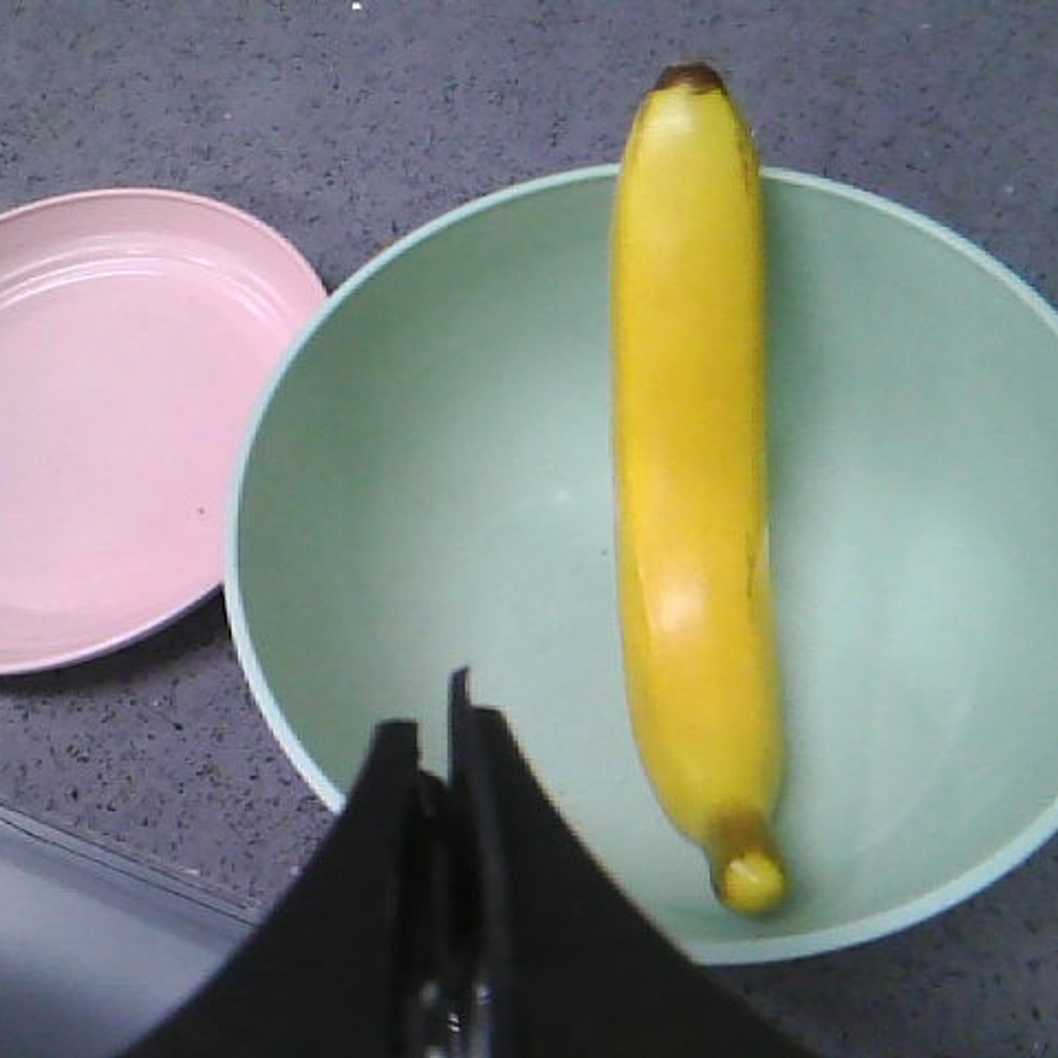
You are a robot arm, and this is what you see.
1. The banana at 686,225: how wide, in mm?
37mm
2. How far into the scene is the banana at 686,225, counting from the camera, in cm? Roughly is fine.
26cm
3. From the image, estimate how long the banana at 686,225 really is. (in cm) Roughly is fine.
18cm
